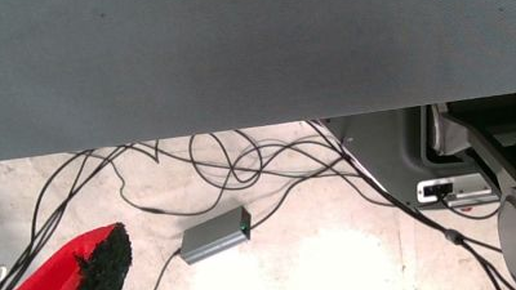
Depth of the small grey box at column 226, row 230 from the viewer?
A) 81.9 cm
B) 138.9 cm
B) 138.9 cm

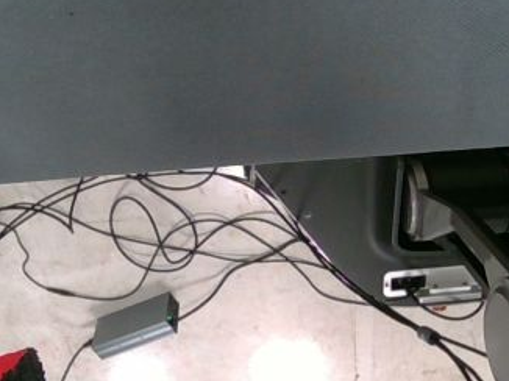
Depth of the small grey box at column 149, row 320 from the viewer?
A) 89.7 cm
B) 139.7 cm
B) 139.7 cm

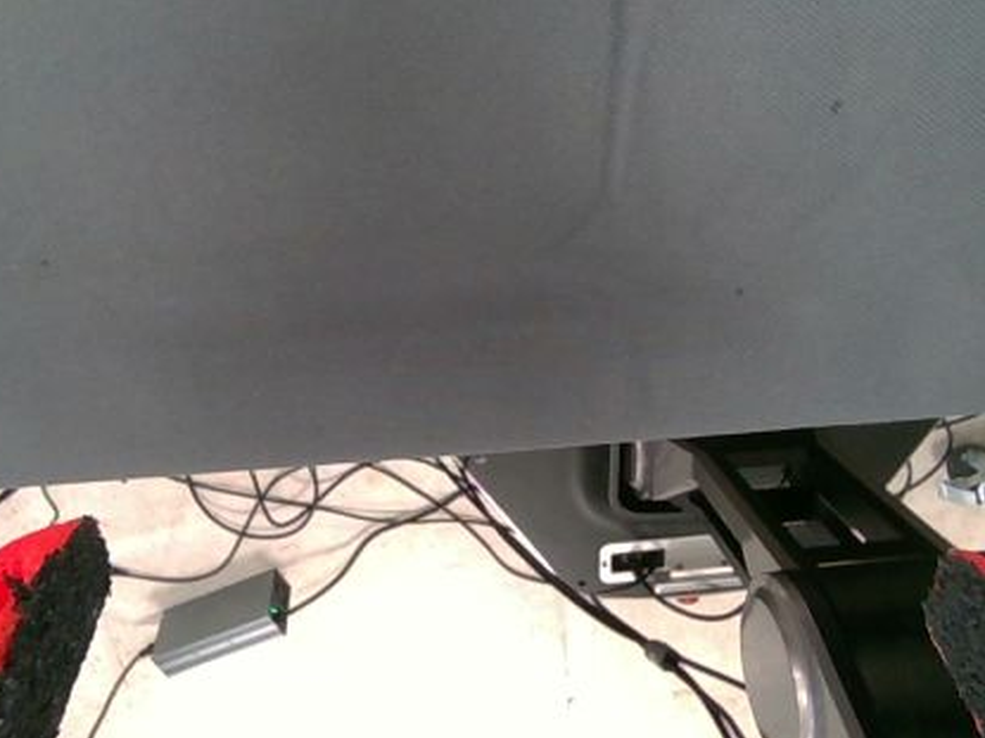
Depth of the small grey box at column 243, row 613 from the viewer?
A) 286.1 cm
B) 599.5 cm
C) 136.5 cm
C) 136.5 cm

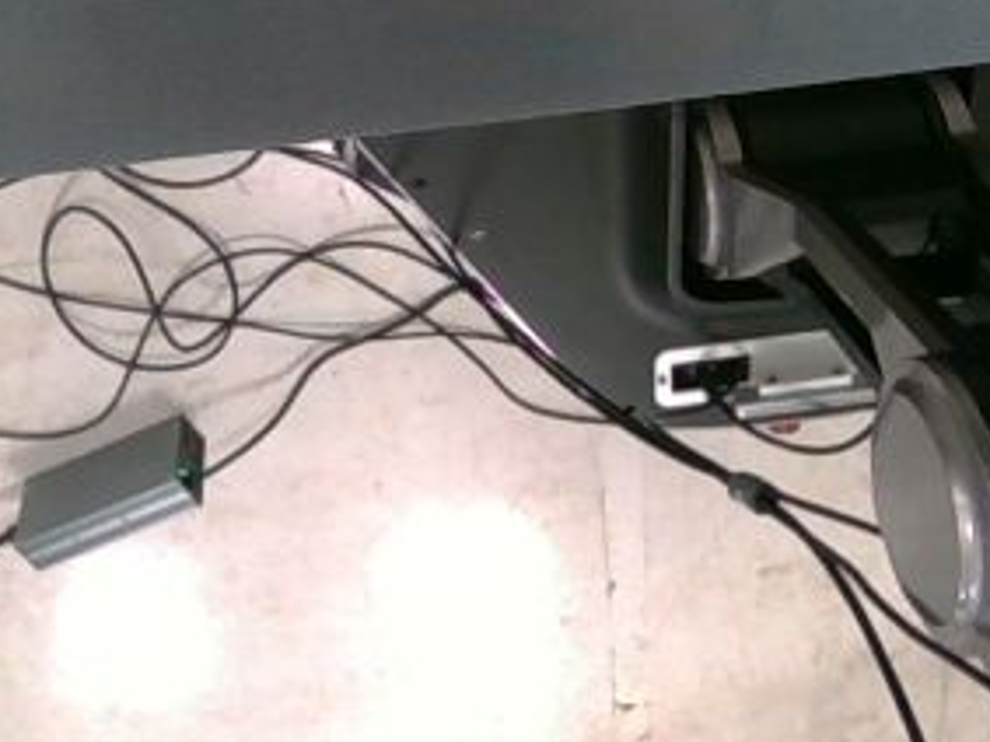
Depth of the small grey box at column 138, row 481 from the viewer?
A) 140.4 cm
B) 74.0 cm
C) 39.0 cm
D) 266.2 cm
A) 140.4 cm

